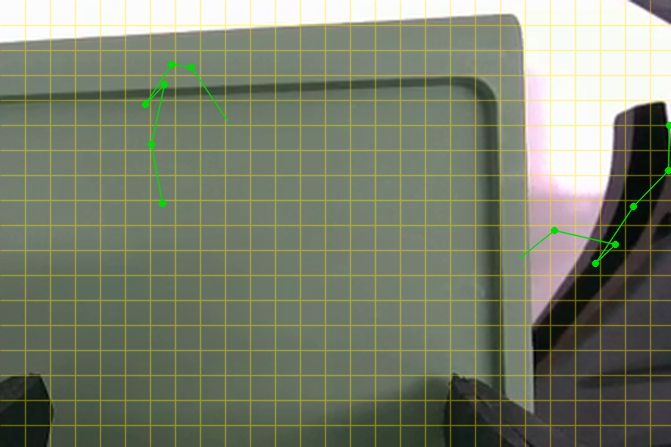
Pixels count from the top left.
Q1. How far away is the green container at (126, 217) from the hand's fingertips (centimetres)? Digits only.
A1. 4.0

